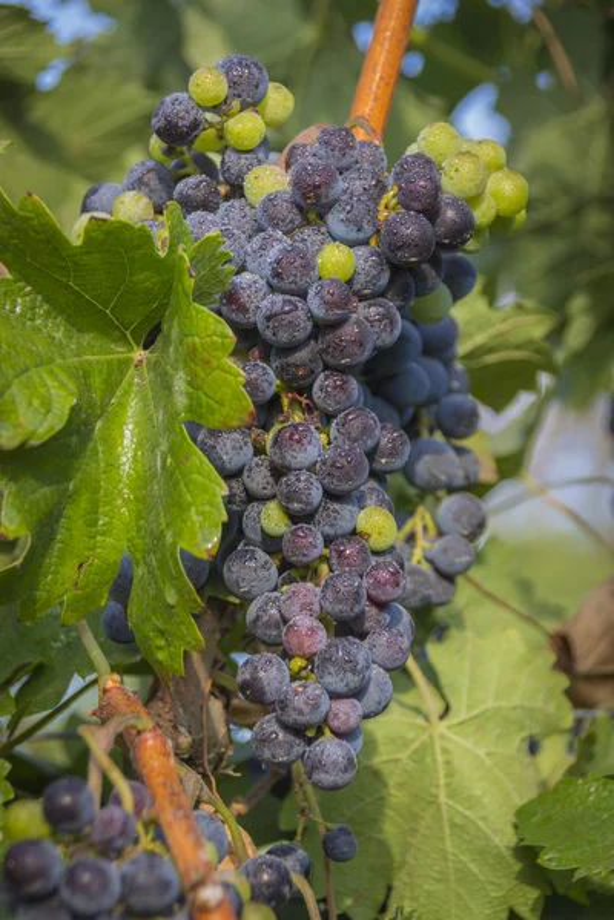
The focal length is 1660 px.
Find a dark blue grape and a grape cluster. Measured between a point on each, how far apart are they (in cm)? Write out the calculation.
Dark blue grape: at (68, 805), depth ≈ 35.3 cm
Grape cluster: at (327, 393), depth ≈ 45.7 cm
Gap across the image ≈ 10.8 cm
Depth gap = 45.7 - 35.3 = 10.4 cm
Straight-line distance = sqrt(gap across the image^2 + depth gap^2) = sqrt(10.8^2 + 10.4^2) = 15.0 cm
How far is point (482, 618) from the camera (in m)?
0.656
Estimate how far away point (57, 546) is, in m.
0.459
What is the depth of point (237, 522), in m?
0.473
